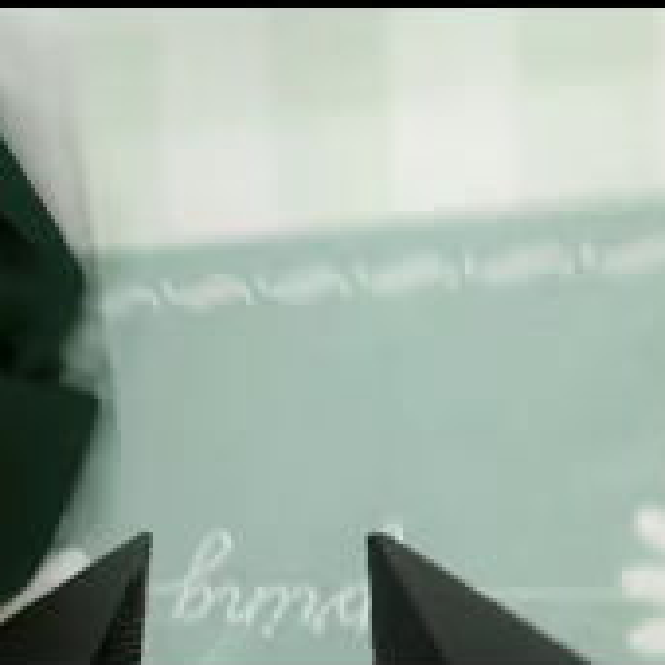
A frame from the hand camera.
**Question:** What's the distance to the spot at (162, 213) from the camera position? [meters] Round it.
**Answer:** about 0.32 meters

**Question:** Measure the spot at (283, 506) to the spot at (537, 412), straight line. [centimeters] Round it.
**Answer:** about 10 centimeters

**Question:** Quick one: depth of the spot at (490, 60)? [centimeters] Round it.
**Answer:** about 29 centimeters

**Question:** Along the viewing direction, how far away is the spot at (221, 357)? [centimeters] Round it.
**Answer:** about 32 centimeters

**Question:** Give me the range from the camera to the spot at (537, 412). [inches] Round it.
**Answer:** about 12 inches

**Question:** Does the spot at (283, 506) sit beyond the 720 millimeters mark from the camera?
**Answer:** no

